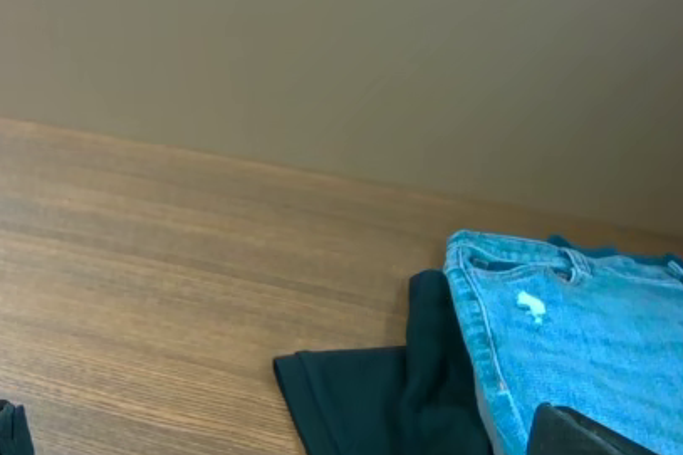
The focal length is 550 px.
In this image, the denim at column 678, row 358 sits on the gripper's right.
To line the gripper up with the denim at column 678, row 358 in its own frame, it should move 9.6 inches right and 5.4 inches down.
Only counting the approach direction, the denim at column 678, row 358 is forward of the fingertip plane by 7.8 inches.
